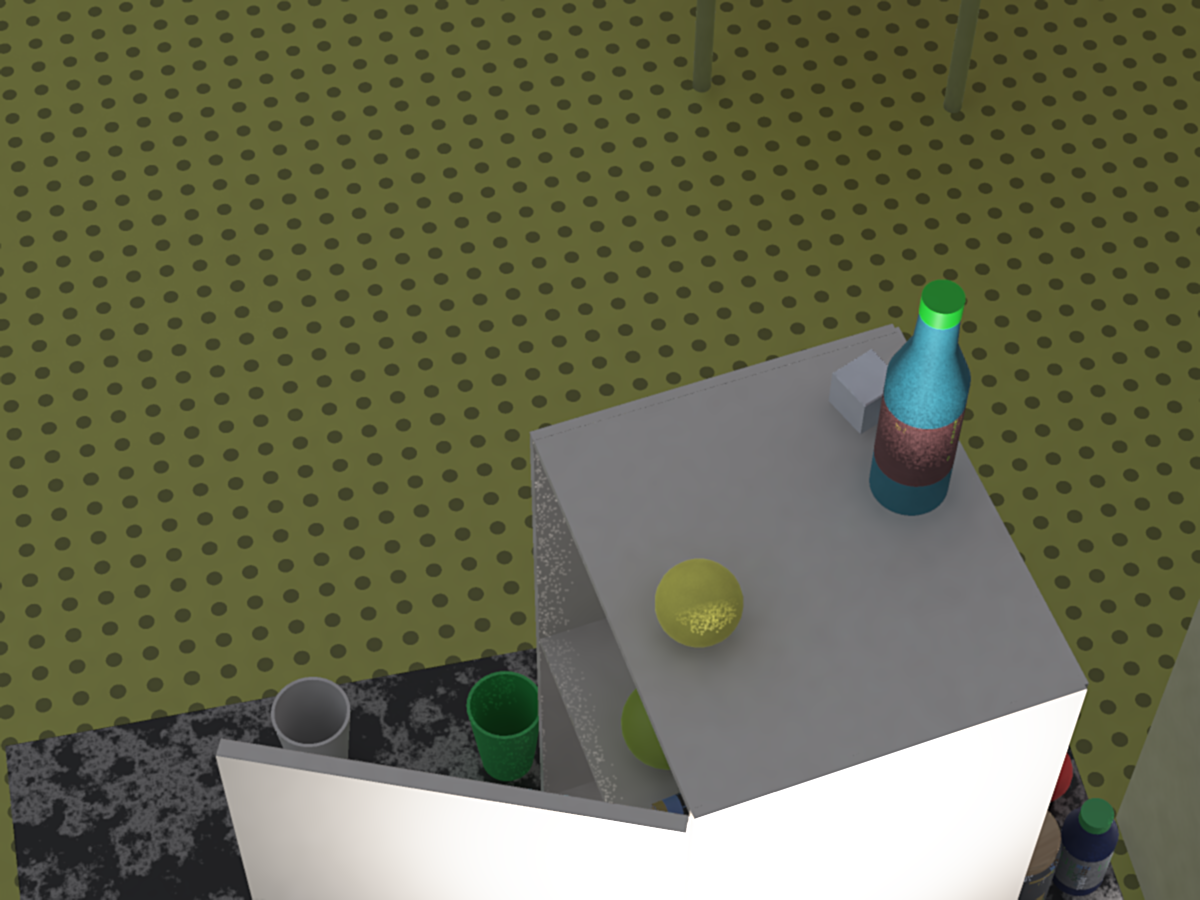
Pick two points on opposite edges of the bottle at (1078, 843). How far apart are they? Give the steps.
True span ≈ 4.7 cm
Edges: (1061, 838), (1111, 855)
Span in the image = √((1111 - 1061)² + (855 - 838)²) = 53 px
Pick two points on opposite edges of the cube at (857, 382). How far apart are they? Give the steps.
True span ≈ 5.2 cm
Edges: (850, 423), (862, 355)
Span in the image = √((862 - 850)² + (423 - 355)²) = 69 px
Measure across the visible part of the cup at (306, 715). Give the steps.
True span ≈ 7.6 cm
Edges: (271, 714), (349, 718)
Span in the image = √((349 - 271)² + (718 - 714)²) = 78 px
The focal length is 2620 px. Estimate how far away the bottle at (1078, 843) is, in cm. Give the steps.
Distance = focal length · true span / span in the image = 2620 · 4.7 / 53 = 232.3 cm
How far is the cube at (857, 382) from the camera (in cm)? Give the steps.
Distance = focal length · true span / span in the image = 2620 · 5.2 / 69 = 197.4 cm
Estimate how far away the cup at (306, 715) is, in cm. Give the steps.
Distance = focal length · true span / span in the image = 2620 · 7.6 / 78 = 255.3 cm
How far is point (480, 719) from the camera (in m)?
2.488
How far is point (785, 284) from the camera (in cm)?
375.9
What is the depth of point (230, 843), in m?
2.477
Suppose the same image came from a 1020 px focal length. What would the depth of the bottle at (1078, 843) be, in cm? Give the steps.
Distance = focal length · true span / span in the image = 1020 · 4.7 / 53 = 90.5 cm
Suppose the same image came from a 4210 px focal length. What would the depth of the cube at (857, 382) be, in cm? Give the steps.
Distance = focal length · true span / span in the image = 4210 · 5.2 / 69 = 317.3 cm
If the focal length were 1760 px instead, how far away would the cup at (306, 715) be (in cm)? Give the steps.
Distance = focal length · true span / span in the image = 1760 · 7.6 / 78 = 171.5 cm
